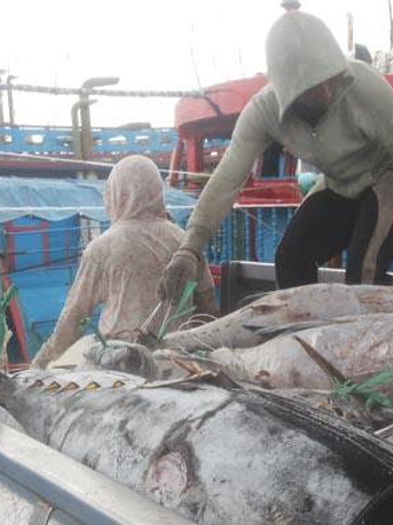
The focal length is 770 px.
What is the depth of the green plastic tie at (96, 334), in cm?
225.4
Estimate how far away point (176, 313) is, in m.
2.607
